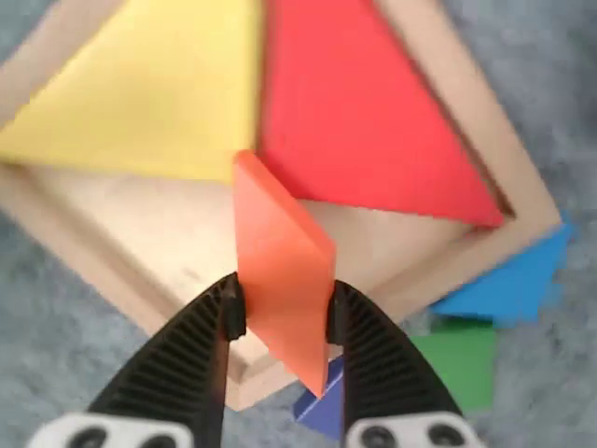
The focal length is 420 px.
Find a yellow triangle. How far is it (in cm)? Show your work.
Location: (159, 93)
Opposite edges: (54, 76), (255, 92)
Size in the image = √((255 - 54)² + (92 - 76)²) = 202 px
Physical size ≈ 5.0 cm
Depth = focal length × physical size / size in the image = 420 × 5.0 / 202 = 10.4 cm
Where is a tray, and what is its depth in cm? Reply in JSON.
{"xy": [480, 122], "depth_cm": 10.6}
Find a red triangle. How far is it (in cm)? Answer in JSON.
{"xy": [364, 122], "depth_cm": 10.7}
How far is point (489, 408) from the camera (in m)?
0.16
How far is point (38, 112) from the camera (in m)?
0.11
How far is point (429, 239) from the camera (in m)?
0.13
